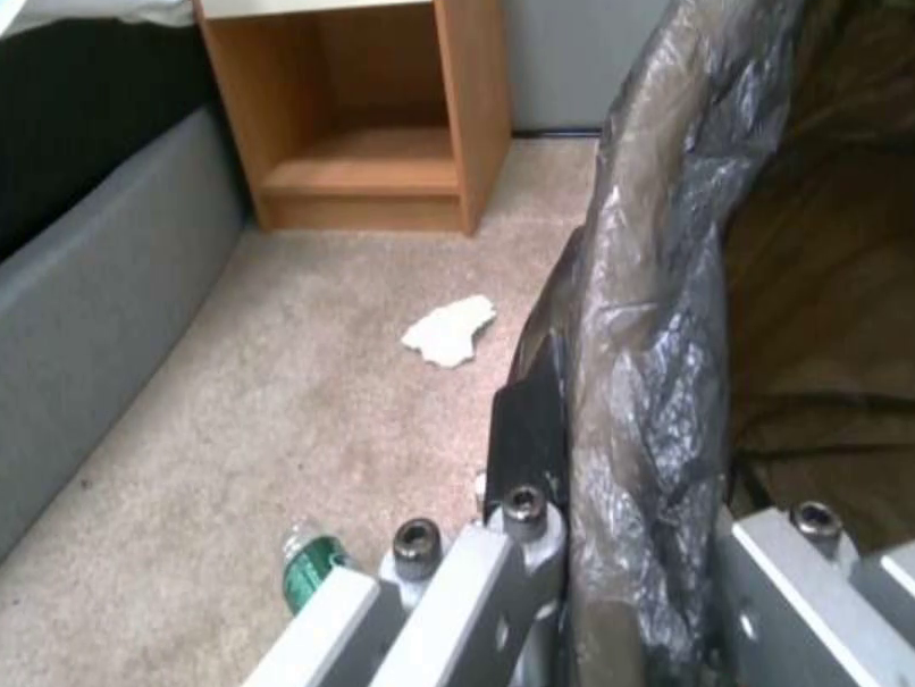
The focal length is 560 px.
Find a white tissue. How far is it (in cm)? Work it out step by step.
Location: (442, 336)
Edge pixels: (417, 350), (495, 314)
Size in pixels = sqrt((495 - 417)^2 + (350 - 314)^2) = 86 px
Physical size: about 11.4 cm
Distance = focal length * physical size / size in pixels = 560 * 11.4 / 86 = 74.2 cm
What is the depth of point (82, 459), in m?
0.647
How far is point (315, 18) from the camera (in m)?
1.092
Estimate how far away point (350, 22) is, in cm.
110.3
